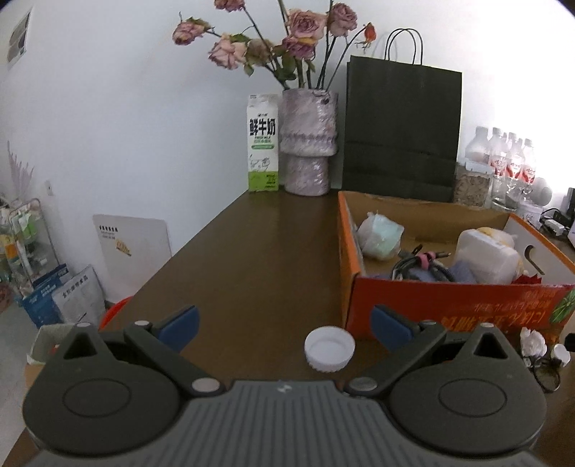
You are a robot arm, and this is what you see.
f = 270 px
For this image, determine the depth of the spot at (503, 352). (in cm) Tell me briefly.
Maybe 6.1 cm.

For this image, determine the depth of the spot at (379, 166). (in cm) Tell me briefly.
Maybe 53.4 cm.

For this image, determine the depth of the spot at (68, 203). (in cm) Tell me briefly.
Maybe 96.2 cm.

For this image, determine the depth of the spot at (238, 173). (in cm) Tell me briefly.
Maybe 73.2 cm.

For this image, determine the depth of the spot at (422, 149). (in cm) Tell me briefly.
Maybe 49.3 cm.

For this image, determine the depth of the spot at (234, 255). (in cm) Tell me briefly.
Maybe 36.7 cm.

